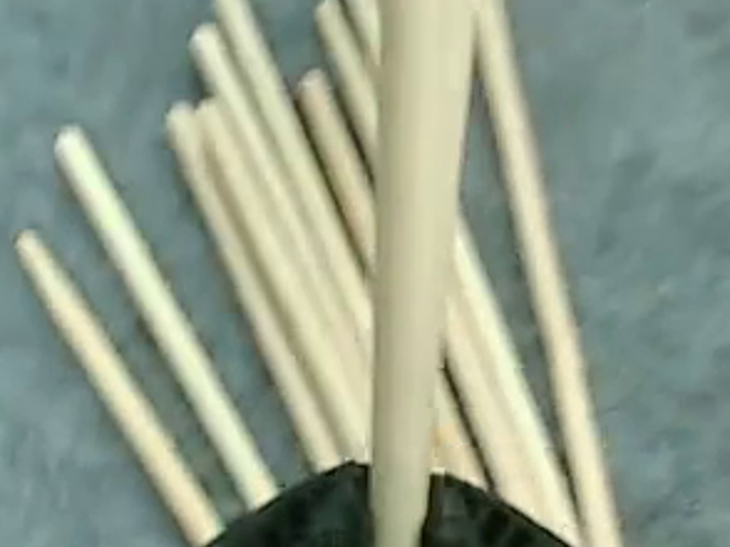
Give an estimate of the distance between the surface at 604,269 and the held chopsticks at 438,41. 11.1 cm
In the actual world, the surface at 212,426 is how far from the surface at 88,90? 7.4 cm
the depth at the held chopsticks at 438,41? 10.8 cm
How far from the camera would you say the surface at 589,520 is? 20.2 cm
